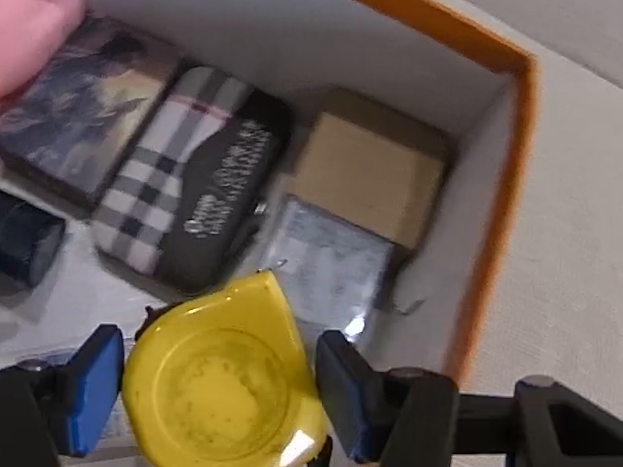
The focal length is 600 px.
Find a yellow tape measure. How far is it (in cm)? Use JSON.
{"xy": [220, 386], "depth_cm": 12.6}
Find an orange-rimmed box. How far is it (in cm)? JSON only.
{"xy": [498, 221], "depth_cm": 19.5}
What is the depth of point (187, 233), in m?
0.275
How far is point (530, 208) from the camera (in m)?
0.351
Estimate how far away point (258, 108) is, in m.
0.300
